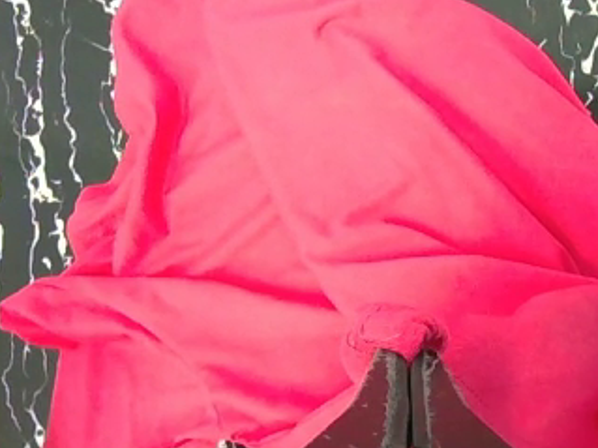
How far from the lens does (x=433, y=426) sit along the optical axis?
98mm

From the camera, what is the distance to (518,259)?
0.373m

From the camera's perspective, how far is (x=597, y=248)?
0.356 metres

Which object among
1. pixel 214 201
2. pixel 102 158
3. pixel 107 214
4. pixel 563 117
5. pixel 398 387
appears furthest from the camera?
pixel 102 158

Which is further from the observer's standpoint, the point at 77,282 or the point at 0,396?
the point at 0,396

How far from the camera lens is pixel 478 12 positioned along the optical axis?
42.7 cm

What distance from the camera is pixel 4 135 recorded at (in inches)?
25.74

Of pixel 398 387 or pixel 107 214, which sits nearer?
pixel 398 387

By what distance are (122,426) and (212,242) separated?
0.143 meters

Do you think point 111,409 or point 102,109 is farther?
point 102,109

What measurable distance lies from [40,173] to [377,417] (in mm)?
563

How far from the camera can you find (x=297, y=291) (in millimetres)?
449

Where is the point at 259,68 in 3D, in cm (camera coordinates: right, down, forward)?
(-2.3, -9.8, 48.2)

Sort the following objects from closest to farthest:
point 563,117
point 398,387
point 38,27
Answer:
point 398,387 < point 563,117 < point 38,27

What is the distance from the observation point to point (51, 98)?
0.630 metres

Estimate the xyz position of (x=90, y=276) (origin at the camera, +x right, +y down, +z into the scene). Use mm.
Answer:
(-137, 36, 519)

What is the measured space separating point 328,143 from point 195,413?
0.628ft

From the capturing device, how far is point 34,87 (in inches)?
25.38

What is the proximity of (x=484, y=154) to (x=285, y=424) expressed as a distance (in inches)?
7.75

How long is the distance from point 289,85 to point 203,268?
13.1 cm

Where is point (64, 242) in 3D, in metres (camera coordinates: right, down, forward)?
(-0.174, 0.015, 0.589)

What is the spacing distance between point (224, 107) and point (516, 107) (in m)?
0.205

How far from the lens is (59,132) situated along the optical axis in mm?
617
